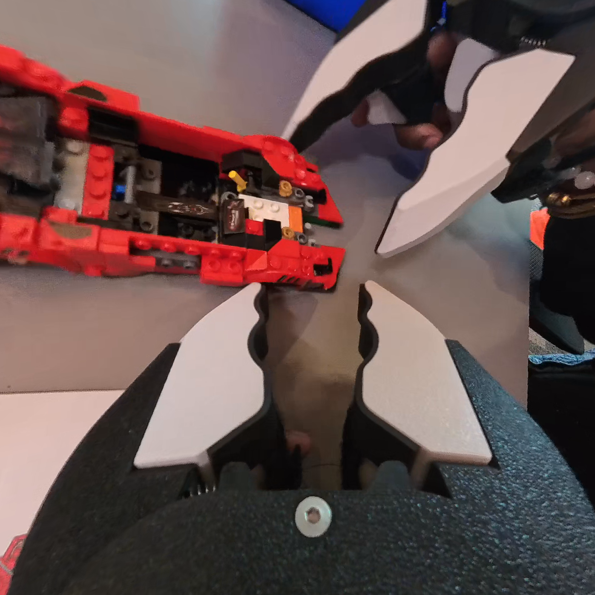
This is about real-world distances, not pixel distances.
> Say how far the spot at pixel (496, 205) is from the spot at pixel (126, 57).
about 27.9 centimetres
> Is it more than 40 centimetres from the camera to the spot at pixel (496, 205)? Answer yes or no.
no
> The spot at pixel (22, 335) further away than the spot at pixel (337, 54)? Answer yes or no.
no
